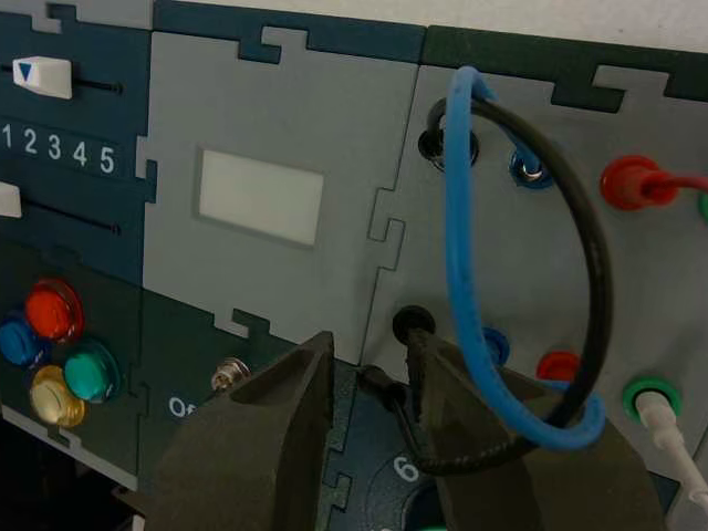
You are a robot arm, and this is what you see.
camera to the spot at pixel (257, 178) distance pls
Report lengths in inches. Roughly is fine. Tell me briefly.
Maybe 6 inches.
how far away is the spot at pixel (272, 332) from the camera in this shot
Report lengths in inches. Roughly is fine. Answer in a sentence.
The camera is 7 inches from the spot at pixel (272, 332).
The spot at pixel (132, 201) — depth? Report lengths in inches. Roughly is fine. Answer in a sentence.
The camera is 7 inches from the spot at pixel (132, 201).
I'm checking: the spot at pixel (329, 141) further than 2.8 inches from the camera? Write 1 for yes and 0 for no.
1
